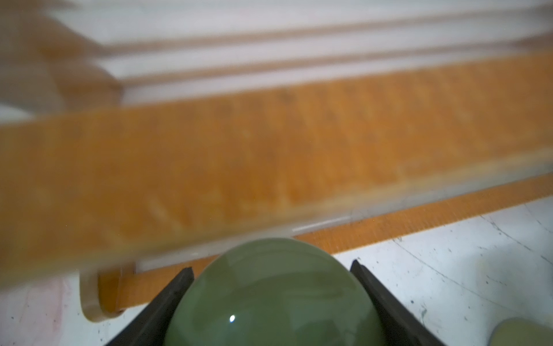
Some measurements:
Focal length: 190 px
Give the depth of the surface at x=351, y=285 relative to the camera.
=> 2.8in
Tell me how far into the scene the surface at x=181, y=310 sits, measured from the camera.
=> 2.5in
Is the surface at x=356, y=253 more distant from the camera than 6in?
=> yes
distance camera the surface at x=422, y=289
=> 7.1in
